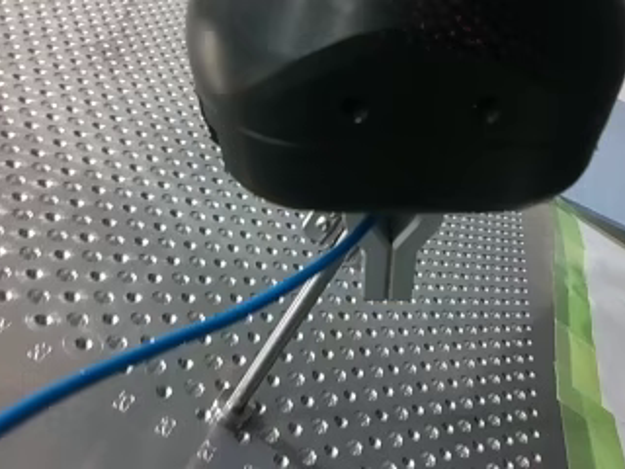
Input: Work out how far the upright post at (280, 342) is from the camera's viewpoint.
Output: 24.2 cm
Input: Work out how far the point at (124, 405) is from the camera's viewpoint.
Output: 24.7 cm
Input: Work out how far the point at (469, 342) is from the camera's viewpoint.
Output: 41.0 cm
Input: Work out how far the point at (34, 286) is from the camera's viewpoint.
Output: 27.4 cm
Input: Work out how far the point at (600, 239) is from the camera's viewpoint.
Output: 76.0 cm
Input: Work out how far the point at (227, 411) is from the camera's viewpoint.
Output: 26.4 cm
